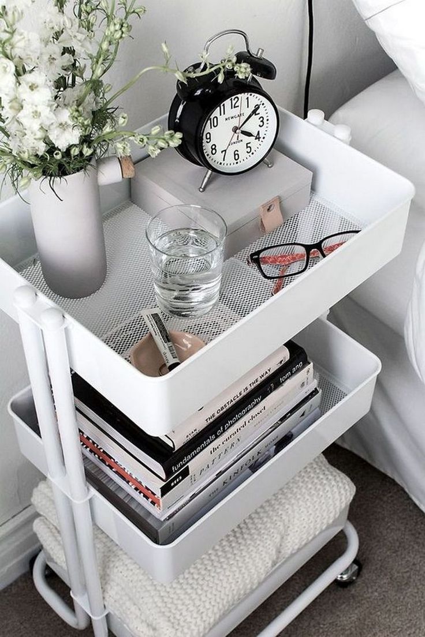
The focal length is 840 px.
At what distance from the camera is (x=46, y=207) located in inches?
30.1

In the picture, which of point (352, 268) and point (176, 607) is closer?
point (352, 268)

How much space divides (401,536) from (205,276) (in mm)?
788

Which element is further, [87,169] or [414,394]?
[414,394]

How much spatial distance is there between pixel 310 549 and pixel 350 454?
317 mm

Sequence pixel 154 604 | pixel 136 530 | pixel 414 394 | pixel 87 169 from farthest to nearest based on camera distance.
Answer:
pixel 414 394 > pixel 154 604 > pixel 136 530 > pixel 87 169

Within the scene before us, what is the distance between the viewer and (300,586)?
4.43 ft

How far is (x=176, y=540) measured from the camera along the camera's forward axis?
90 cm

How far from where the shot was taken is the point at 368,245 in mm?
875

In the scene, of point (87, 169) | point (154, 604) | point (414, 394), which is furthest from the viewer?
point (414, 394)

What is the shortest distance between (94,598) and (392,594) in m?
0.51

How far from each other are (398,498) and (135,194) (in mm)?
804

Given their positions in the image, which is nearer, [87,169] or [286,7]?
[87,169]

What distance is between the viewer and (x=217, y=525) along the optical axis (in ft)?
3.11

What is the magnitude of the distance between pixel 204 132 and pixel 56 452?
378 mm

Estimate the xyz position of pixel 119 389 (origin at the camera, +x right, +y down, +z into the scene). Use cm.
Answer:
(-8, 6, 74)

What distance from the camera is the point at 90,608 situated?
113cm

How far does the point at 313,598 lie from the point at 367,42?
86 cm

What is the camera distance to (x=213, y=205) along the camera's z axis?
89cm

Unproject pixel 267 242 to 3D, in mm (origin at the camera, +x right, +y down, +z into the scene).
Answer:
(61, -85, 929)

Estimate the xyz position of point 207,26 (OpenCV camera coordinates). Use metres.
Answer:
(-0.01, -0.37, 1.06)

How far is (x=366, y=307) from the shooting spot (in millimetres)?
1260

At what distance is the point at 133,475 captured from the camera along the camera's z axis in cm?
93
